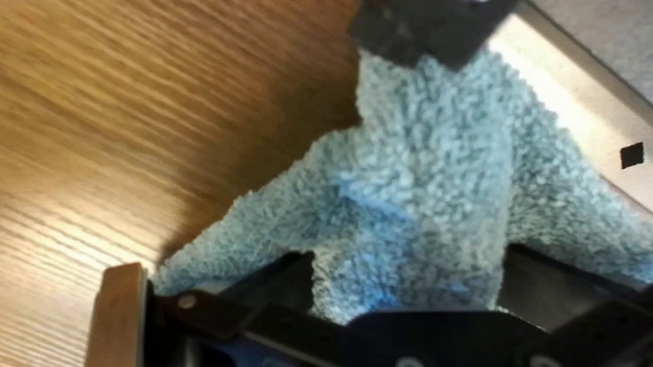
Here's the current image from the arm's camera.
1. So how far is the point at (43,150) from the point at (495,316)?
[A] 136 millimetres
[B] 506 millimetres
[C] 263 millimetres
A
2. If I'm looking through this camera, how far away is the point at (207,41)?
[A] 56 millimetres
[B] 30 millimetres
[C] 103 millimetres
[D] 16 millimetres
C
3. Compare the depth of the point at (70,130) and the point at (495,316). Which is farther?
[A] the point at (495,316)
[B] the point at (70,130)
B
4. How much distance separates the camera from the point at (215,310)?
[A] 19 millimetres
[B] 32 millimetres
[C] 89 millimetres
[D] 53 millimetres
C
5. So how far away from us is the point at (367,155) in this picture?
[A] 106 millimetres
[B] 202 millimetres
A
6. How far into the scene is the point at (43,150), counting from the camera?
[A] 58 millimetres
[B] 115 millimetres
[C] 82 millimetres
B
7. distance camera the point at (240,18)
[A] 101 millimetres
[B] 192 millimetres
A
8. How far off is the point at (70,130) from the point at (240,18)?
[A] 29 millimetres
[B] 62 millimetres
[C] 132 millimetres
B
